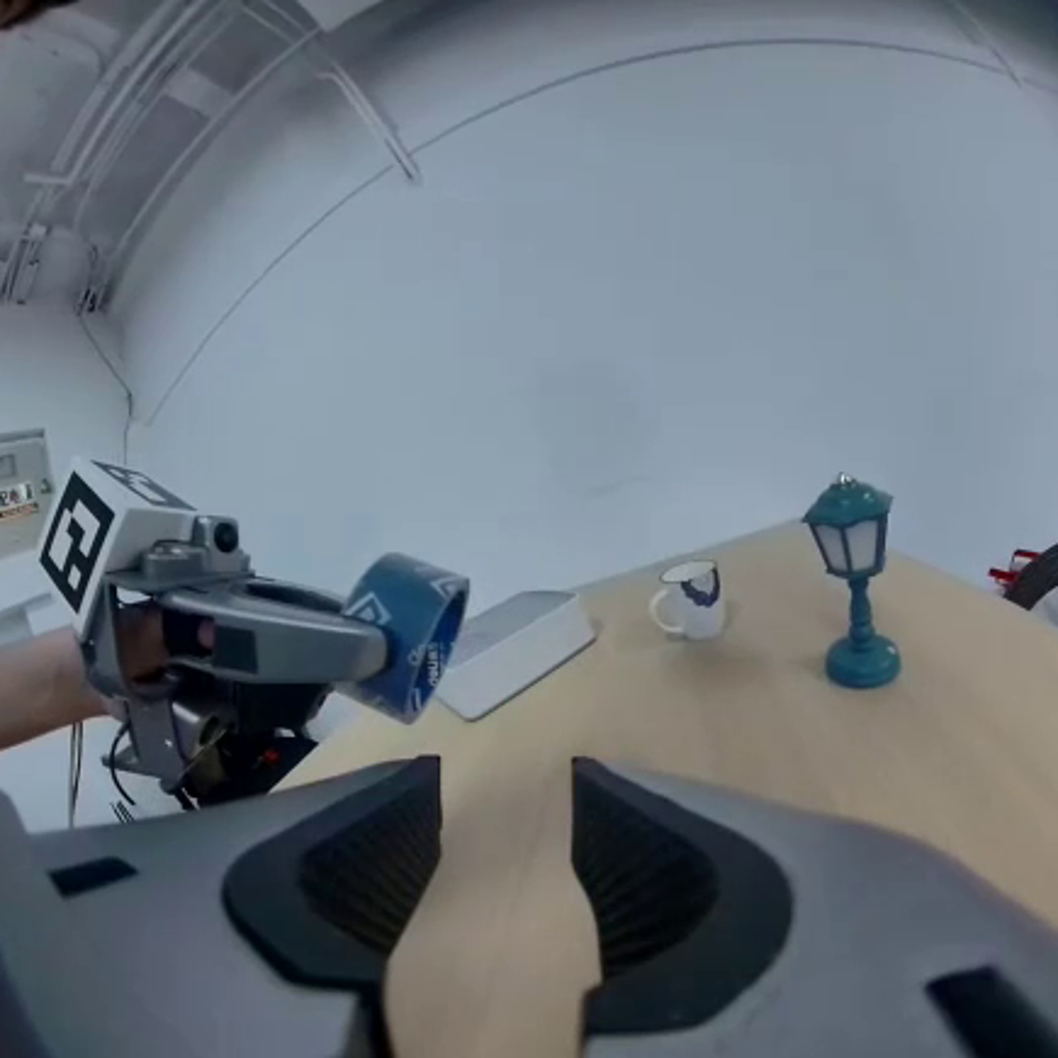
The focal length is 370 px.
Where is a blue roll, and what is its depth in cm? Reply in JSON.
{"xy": [404, 633], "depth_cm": 16.5}
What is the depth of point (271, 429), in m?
1.11
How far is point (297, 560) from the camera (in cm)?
122.5
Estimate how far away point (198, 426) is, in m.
1.23
